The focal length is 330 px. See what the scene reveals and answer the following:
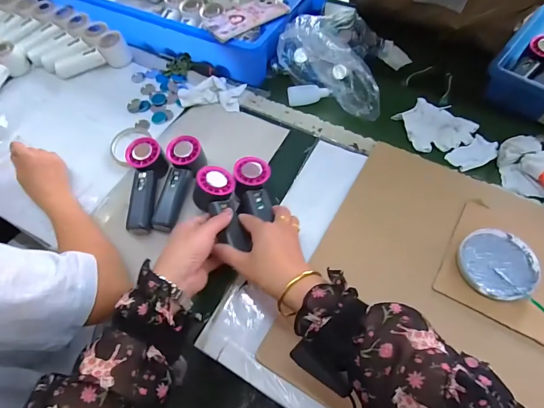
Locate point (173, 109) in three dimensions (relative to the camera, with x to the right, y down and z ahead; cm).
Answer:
(-19.8, -19.1, 67.5)

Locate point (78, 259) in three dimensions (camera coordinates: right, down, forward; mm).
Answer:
(-233, 67, 410)

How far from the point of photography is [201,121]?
650 mm

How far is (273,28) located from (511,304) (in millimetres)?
611

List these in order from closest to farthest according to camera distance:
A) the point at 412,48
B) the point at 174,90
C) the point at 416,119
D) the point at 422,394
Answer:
1. the point at 422,394
2. the point at 416,119
3. the point at 174,90
4. the point at 412,48

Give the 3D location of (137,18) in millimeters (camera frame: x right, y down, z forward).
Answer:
(-286, -398, 720)

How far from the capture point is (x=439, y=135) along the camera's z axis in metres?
0.599

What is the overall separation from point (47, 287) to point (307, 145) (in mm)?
439

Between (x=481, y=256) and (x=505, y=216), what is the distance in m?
0.085

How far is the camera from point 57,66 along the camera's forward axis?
72.1 centimetres

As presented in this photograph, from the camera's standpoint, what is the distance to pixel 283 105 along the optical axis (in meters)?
0.664

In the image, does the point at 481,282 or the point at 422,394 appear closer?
the point at 422,394

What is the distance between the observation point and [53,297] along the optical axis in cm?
37.2

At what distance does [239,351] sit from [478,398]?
0.922 ft

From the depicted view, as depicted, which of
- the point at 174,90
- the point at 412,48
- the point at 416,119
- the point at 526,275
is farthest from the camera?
the point at 412,48

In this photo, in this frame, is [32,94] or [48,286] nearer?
[48,286]

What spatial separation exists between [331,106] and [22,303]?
0.581 meters

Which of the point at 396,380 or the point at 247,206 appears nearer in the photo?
the point at 396,380

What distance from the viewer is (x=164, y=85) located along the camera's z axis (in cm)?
70.9

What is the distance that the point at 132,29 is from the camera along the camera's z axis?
2.440 ft

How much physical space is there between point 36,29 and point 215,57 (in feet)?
1.439

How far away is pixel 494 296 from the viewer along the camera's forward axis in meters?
0.434

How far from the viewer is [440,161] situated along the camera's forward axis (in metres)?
0.582
